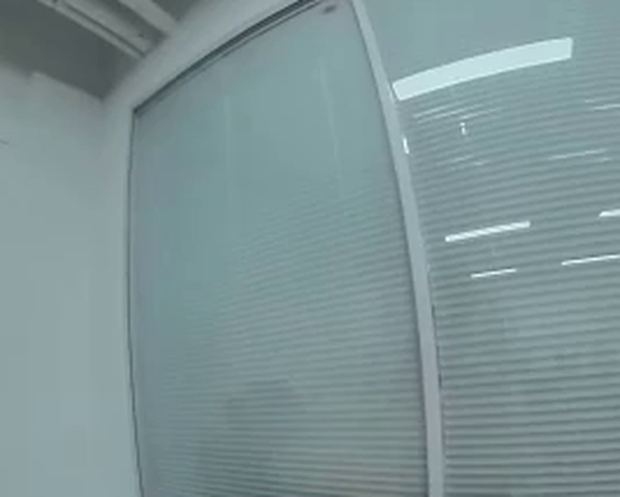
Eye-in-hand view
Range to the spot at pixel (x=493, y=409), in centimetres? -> Roughly 61 centimetres
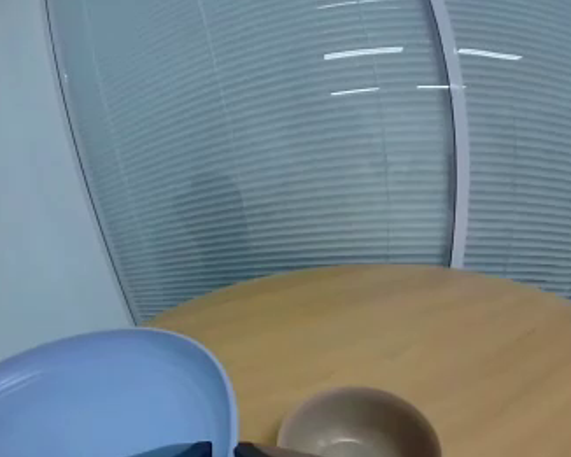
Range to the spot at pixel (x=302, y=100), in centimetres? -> Roughly 62 centimetres
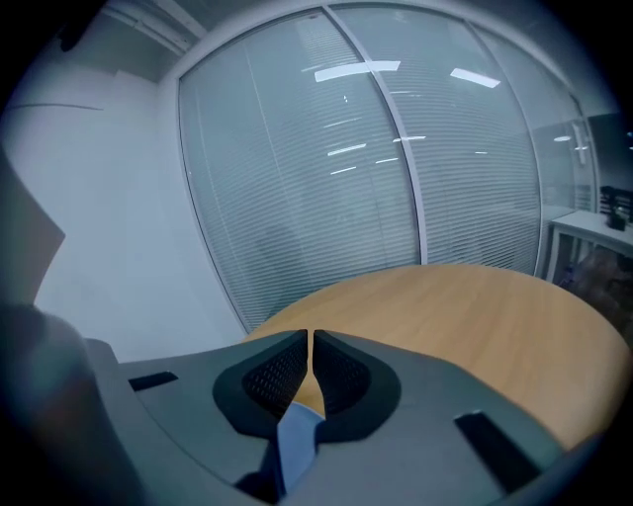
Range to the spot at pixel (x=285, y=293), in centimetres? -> Roughly 74 centimetres
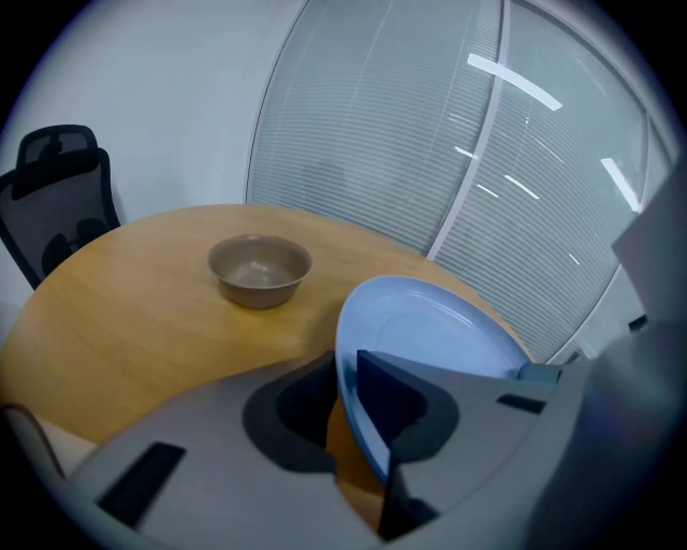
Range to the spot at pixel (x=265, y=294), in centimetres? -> Roughly 15 centimetres
